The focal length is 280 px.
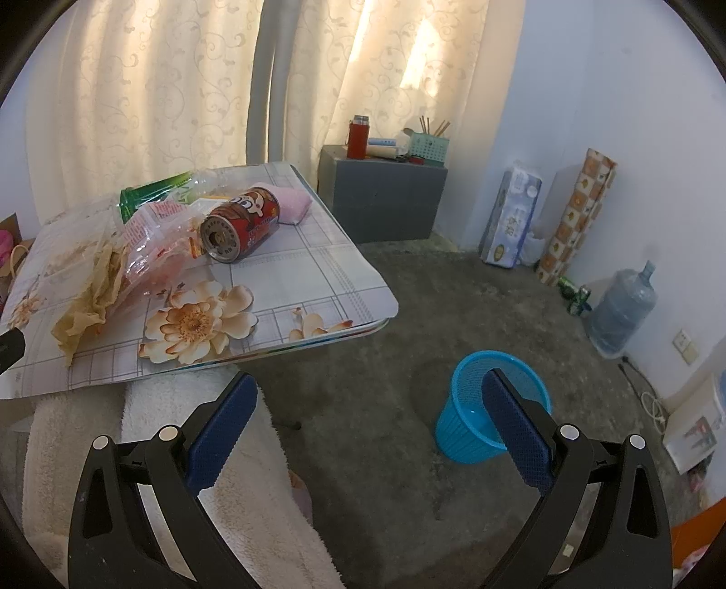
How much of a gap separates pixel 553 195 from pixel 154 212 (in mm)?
1702

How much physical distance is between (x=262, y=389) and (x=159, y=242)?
0.527 metres

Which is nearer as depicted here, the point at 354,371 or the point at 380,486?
the point at 380,486

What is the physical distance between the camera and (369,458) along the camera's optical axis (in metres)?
0.554

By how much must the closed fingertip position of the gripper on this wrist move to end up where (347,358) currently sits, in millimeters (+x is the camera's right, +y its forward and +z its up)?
(-69, 633, -134)

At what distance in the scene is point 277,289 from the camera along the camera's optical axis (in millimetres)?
256

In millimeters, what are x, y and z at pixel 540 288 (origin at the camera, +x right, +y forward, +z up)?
(844, 1216, 42)

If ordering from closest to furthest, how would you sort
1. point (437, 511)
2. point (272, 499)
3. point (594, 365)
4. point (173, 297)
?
point (272, 499)
point (173, 297)
point (437, 511)
point (594, 365)

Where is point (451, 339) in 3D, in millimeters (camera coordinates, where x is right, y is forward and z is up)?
(258, 877, -137)

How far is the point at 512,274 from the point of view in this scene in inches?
49.56

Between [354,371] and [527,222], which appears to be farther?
[527,222]

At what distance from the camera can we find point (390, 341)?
0.835m

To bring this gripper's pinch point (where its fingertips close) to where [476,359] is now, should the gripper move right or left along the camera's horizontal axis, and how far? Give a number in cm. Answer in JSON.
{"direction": "right", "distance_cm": 22.7}

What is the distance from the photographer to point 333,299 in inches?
10.21

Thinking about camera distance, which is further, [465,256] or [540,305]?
[465,256]

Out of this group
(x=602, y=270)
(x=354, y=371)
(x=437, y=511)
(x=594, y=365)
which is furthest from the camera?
(x=602, y=270)

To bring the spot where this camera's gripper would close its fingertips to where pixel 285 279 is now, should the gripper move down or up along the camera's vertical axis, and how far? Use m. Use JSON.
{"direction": "up", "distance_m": 0.055}

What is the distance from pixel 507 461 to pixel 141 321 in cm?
78.2

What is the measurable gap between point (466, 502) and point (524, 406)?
0.616m

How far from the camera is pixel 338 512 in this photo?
1.467ft

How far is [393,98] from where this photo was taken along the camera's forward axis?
1.079 metres

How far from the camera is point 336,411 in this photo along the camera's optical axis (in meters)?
0.634

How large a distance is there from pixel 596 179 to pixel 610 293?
0.516m

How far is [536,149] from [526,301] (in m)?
0.756

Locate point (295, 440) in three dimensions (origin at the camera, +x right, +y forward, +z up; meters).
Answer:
(-0.173, 0.557, -0.325)

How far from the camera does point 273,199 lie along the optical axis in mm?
326

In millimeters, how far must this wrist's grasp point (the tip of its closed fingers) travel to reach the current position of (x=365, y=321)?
118
